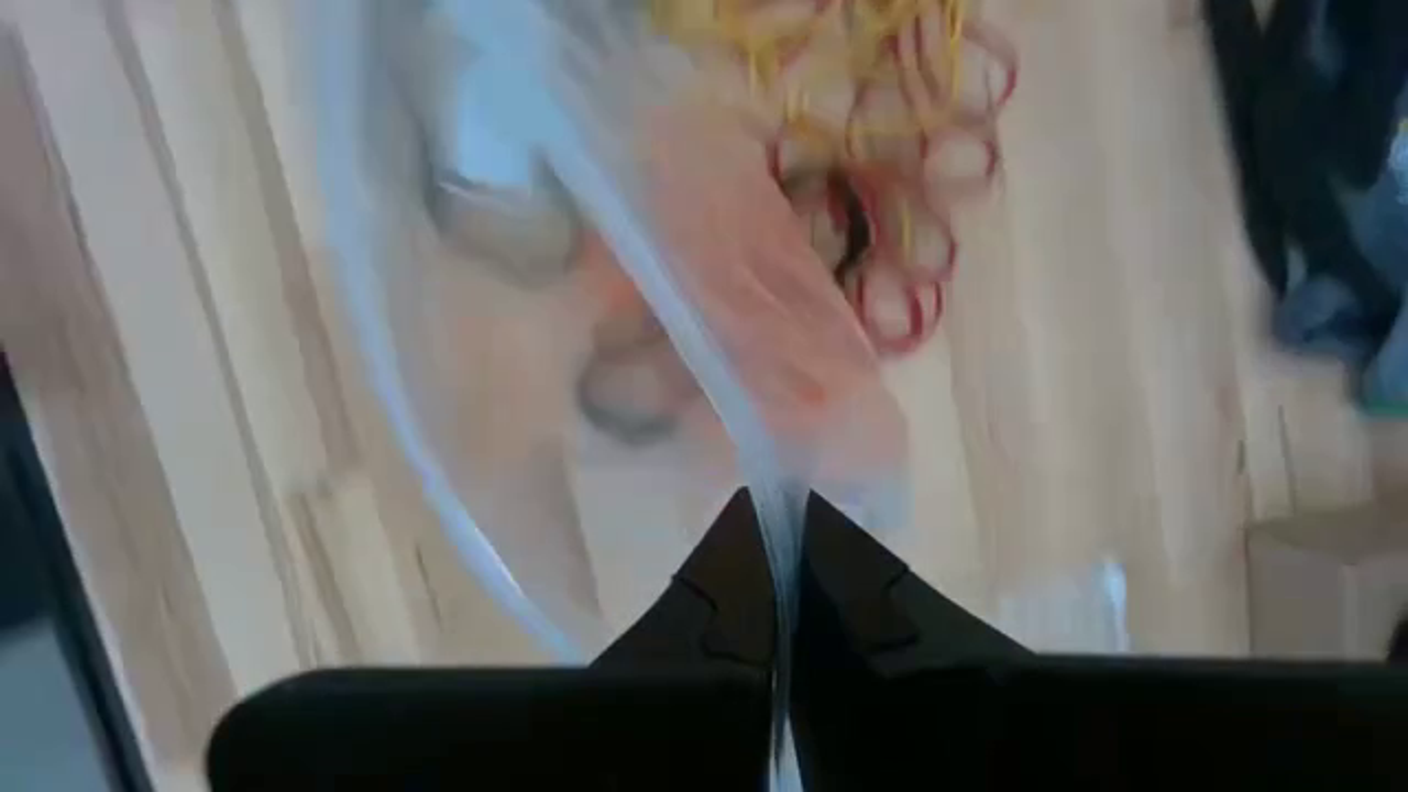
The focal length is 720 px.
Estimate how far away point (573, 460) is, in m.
0.322
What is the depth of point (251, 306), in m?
0.309
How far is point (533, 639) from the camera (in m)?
0.332
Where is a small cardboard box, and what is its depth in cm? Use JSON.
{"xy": [1327, 575], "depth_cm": 29.5}
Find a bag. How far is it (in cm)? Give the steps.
Location: (599, 309)
Endpoints: (376, 391), (780, 189)
Span in pixels = √((780 - 376)² + (391 - 189)²) = 452 px
True span ≈ 19.8 cm
Distance from the camera = focal length · true span / span in pixels = 720 · 19.8 / 452 = 31.5 cm
